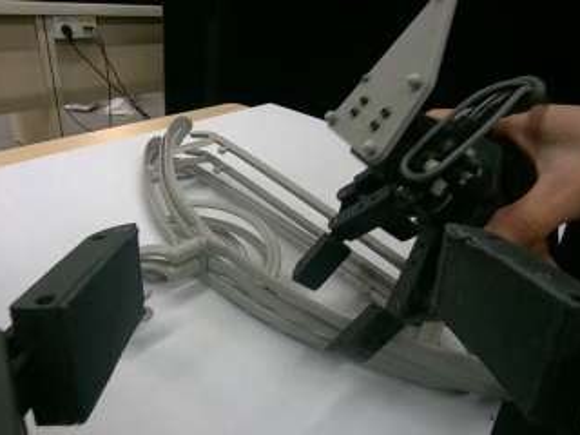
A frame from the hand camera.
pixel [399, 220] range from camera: 0.245 metres
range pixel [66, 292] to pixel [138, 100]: 1.957 metres
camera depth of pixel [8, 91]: 1.426 metres
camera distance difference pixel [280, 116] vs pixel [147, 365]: 0.455 metres
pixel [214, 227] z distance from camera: 0.350 metres
